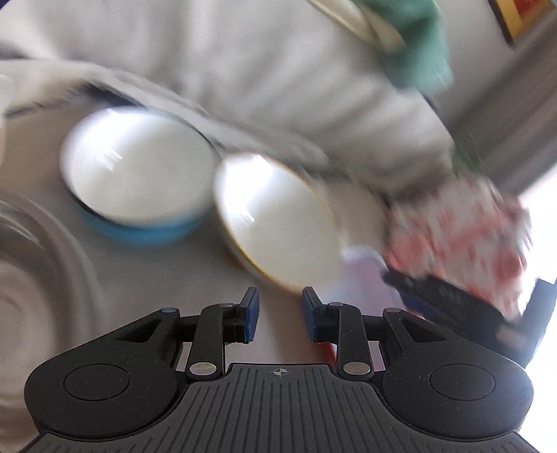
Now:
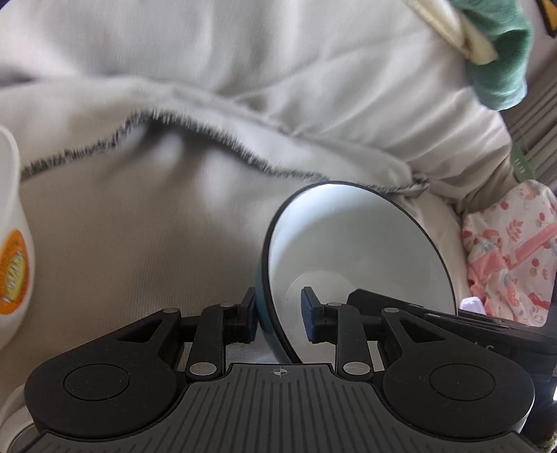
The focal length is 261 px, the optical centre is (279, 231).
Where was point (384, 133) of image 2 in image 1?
[297, 120]
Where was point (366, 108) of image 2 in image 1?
[275, 94]
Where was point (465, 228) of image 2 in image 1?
[392, 218]
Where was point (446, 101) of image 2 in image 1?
[363, 91]
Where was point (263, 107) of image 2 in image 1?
[181, 90]
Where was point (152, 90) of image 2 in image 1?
[100, 73]
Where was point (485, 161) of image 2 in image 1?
[421, 159]
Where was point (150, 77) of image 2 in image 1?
[101, 64]
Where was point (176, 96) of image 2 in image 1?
[115, 78]
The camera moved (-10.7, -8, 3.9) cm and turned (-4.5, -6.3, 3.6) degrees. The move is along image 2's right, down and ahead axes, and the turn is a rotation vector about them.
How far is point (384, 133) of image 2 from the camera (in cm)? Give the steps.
Match in image 1: (297, 120)
Lens distortion: too large to triangulate
Depth ≈ 38.9 cm
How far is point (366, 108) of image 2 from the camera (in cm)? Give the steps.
Match in image 1: (275, 94)
Lens distortion: too large to triangulate
Depth ≈ 33.6 cm
